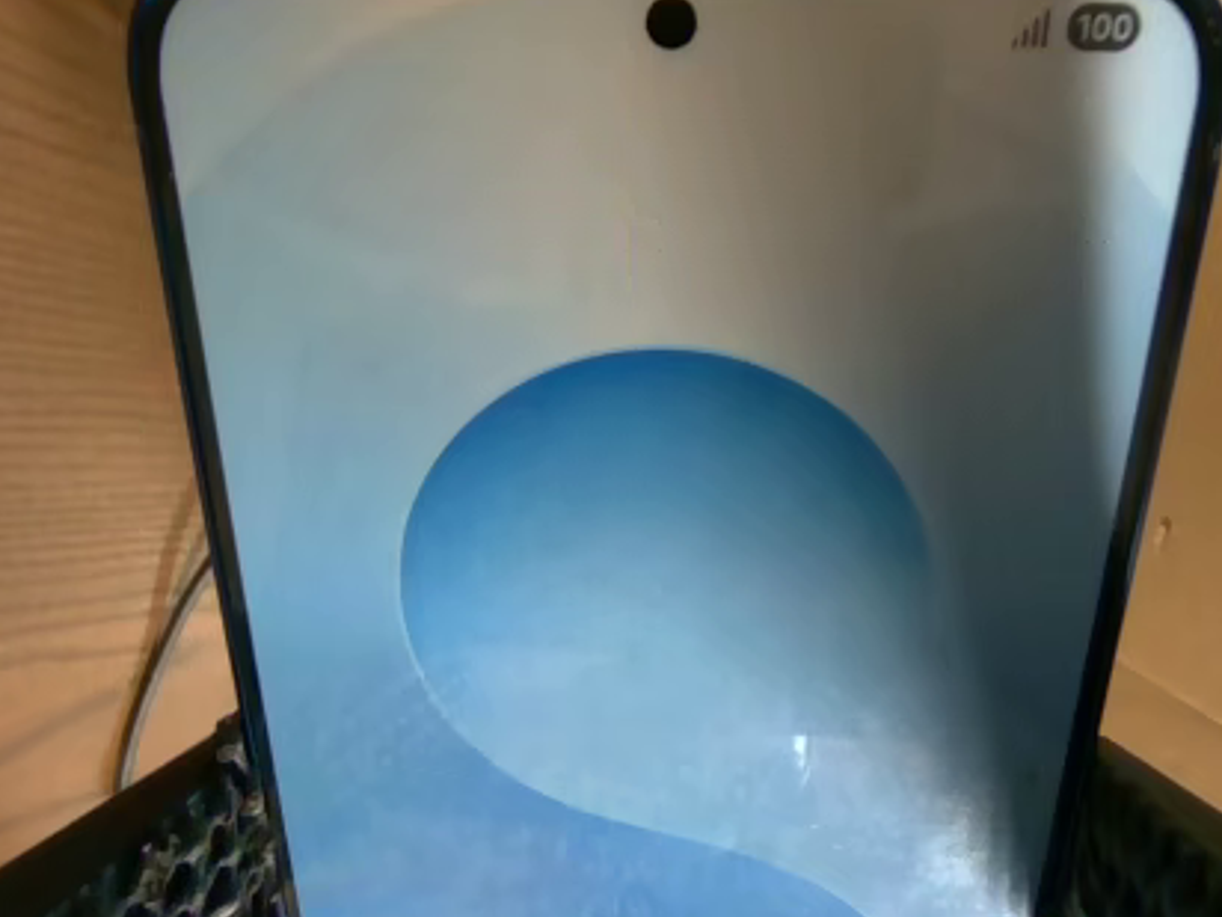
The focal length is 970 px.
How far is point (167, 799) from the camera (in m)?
0.077
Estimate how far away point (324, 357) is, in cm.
7.2
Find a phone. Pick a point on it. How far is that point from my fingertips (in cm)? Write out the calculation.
Where the fingertips would meet: at (659, 787), depth ~ 9.5 cm
Phone: at (677, 232), depth ~ 6.8 cm
Forward = object depth - fingertip depth = 6.8 - 9.5 = -2.7 cm
Right of the fingertips ~ 0.2 cm
Down from the fingertips ~ -4.9 cm
Total distance = sqrt(forward**2 + right**2 + down**2) = sqrt((-2.7)**2 + 0.2**2 + (-4.9)**2) = 5.6 cm
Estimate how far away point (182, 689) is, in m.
0.348
